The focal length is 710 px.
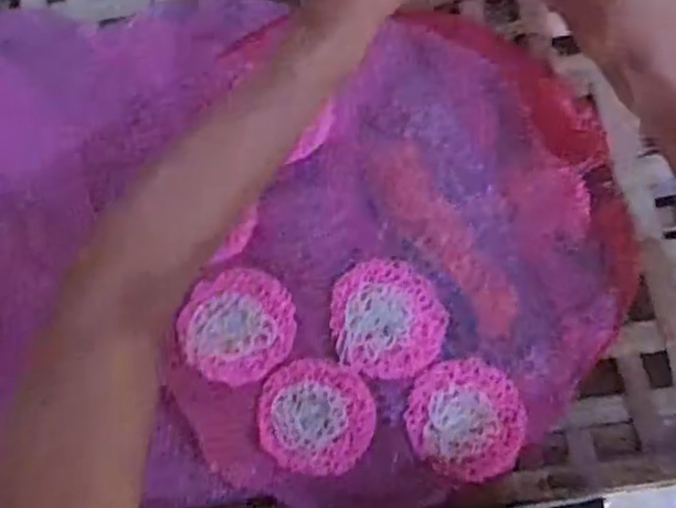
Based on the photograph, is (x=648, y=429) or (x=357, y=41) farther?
(x=648, y=429)

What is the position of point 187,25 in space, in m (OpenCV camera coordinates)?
(-0.115, -0.174, 0.541)

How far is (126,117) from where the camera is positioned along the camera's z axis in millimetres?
535

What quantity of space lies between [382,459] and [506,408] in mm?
91

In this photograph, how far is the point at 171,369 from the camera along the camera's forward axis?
491 millimetres

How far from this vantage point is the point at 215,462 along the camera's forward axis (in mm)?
496

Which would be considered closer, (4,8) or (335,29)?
(335,29)

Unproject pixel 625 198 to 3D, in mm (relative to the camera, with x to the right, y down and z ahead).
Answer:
(206, -40, 506)

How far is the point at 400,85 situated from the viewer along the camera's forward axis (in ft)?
1.678

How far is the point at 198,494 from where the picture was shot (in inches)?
19.58

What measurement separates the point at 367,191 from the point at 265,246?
8.3 cm

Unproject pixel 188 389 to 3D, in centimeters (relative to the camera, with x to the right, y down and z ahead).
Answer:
(-10.4, 9.4, 49.3)

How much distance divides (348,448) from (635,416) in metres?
0.201

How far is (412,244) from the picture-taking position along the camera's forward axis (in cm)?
50.3

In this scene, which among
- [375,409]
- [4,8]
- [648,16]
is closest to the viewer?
[648,16]

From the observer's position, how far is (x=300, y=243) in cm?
50.6

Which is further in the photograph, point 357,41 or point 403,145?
point 403,145

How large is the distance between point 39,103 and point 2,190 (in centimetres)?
7.2

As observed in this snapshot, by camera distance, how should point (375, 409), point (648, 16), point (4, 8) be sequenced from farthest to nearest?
point (4, 8) > point (375, 409) > point (648, 16)

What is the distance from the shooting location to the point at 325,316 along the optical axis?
495mm

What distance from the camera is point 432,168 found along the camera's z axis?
50.6cm

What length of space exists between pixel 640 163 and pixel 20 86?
1.545 ft

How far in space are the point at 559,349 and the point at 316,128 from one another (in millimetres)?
231
